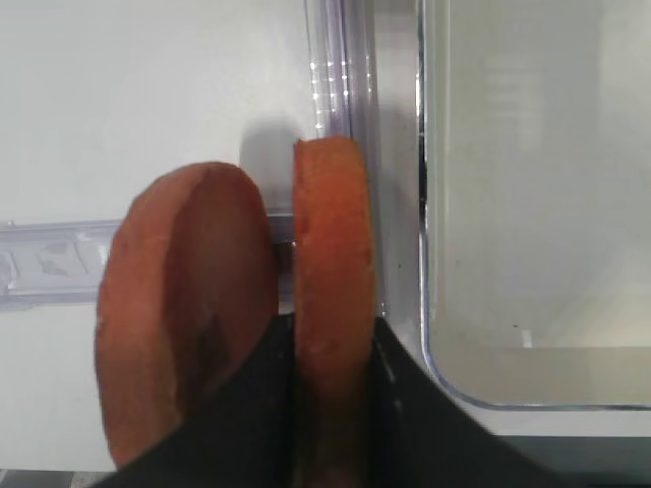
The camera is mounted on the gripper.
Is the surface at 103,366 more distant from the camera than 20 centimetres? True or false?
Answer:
False.
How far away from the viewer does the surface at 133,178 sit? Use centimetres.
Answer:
Close to 19 centimetres.
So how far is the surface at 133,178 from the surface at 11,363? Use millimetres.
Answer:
Around 112 millimetres.
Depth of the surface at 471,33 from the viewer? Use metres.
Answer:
The depth is 0.16 metres.
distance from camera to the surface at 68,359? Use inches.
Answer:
Looks like 9 inches.
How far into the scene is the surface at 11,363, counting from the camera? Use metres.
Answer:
0.23 metres from the camera.
